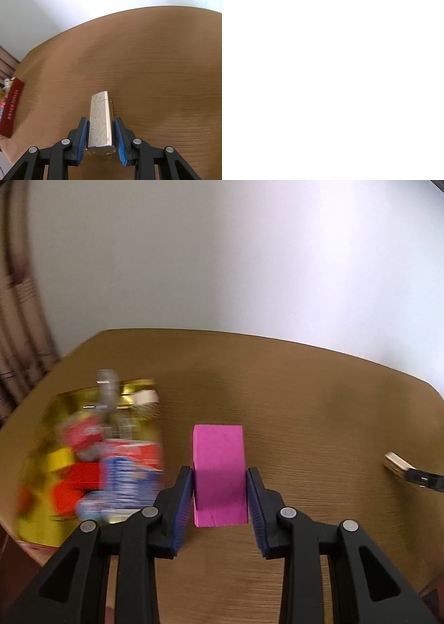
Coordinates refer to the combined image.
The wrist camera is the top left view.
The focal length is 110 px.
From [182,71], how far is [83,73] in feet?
0.584

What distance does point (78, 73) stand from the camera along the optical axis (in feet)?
0.729

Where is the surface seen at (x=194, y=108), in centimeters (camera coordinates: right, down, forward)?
(10.5, 2.2, 10.7)

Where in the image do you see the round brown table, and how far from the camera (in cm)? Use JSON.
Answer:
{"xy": [164, 71], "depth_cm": 15.0}

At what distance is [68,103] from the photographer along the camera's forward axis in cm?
18.9

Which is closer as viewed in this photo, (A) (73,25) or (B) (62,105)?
(B) (62,105)

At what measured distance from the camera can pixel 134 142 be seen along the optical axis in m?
0.077

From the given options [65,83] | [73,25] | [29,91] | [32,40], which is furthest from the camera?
[32,40]

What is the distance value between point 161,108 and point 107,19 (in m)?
0.348

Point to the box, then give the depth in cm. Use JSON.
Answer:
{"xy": [9, 112], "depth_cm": 23.8}

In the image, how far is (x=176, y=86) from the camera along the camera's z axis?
0.429 feet

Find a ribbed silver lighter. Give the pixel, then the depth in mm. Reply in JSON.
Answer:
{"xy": [100, 119], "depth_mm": 114}

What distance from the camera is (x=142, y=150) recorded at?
0.223ft

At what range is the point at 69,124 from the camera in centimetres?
16.4

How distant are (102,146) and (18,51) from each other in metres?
1.014

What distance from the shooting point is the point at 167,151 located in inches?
2.54

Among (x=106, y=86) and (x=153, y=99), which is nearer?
(x=153, y=99)

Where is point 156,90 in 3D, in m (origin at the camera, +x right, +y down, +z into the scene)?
(0.061, 0.001, 0.140)

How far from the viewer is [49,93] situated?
22.8cm

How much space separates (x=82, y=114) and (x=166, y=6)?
404 mm
